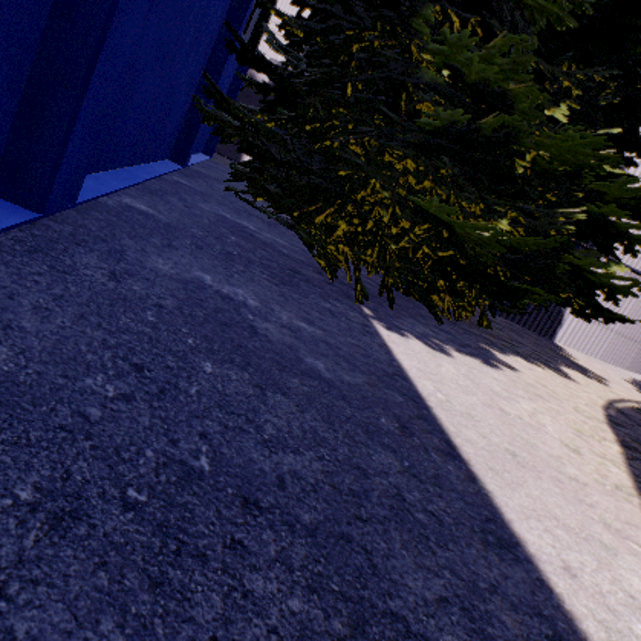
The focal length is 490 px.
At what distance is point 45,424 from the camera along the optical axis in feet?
6.94

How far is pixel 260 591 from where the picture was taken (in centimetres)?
196

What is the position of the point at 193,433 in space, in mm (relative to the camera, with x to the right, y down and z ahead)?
(-676, 576, 2599)

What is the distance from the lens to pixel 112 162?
781 cm

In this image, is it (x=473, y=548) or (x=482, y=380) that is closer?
(x=473, y=548)

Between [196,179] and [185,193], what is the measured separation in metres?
3.20

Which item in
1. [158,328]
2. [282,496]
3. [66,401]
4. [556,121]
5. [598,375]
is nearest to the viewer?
[66,401]

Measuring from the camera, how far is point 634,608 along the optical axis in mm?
3268

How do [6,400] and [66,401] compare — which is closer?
[6,400]

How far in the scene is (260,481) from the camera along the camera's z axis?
254 cm

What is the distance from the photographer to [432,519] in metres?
3.03

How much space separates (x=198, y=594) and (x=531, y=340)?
41.2 ft

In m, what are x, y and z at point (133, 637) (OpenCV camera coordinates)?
(-0.57, 0.94, 1.56)

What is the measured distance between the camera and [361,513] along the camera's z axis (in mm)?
2732

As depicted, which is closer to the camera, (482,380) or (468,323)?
(482,380)

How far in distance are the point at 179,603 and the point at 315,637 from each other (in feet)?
1.69

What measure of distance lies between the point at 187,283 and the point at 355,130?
141 inches

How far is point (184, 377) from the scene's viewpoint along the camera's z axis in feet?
10.0

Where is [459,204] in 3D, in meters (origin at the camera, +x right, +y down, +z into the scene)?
(2.02, -1.76, 7.30)

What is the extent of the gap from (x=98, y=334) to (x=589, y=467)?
16.0 ft

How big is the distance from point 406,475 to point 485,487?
2.52 ft

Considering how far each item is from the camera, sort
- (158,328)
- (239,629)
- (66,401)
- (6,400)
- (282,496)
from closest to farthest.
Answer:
1. (239,629)
2. (6,400)
3. (66,401)
4. (282,496)
5. (158,328)

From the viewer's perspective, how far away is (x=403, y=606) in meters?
2.29
